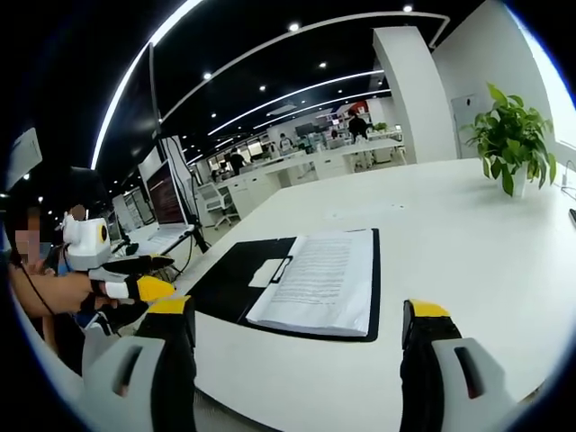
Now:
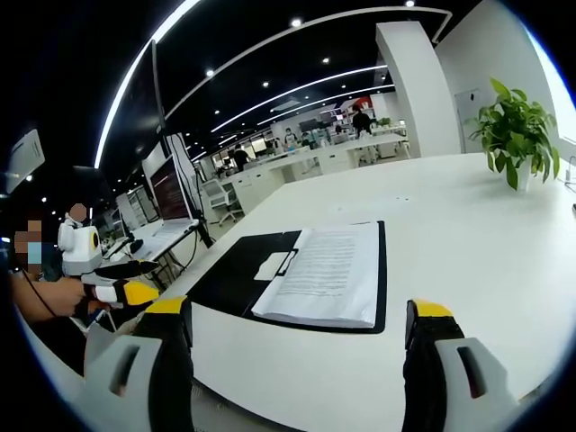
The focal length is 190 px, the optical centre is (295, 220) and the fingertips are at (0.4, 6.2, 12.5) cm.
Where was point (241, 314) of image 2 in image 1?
[236, 321]
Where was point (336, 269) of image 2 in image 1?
[330, 277]
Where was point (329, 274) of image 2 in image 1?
[323, 283]
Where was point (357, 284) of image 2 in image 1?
[351, 293]
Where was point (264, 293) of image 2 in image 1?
[258, 300]
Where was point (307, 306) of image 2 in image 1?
[301, 314]
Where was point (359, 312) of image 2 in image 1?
[352, 321]
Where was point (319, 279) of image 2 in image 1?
[313, 287]
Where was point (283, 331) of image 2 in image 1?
[277, 339]
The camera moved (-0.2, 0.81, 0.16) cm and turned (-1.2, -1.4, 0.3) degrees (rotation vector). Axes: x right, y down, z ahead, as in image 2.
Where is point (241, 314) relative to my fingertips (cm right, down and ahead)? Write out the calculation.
Same point in image 1: (236, 321)
Lens distortion: too large to triangulate
Depth by eye ≈ 32.8 cm
Right of the camera ≈ -10.5 cm
Down from the camera ≈ 18.4 cm
Offset = (right, down, depth) − fingertips = (-10.5, 18.4, 32.8) − (0.4, 6.2, 12.5) = (-10.9, 12.2, 20.3) cm
Between the fingers? no
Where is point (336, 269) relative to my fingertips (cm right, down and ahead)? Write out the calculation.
Same point in image 1: (330, 277)
Lens distortion: small
Without the rotation = (330, 277) rotated by (1.2, 1.4, -0.3) degrees = (335, 273)
Parallax in y = 273 − 269 = 4 px, too small to triangulate
Depth by eye ≈ 35.2 cm
Right of the camera ≈ 7.9 cm
Down from the camera ≈ 9.5 cm
Offset = (right, down, depth) − fingertips = (7.9, 9.5, 35.2) − (0.4, 6.2, 12.5) = (7.5, 3.3, 22.7) cm
Between the fingers? no
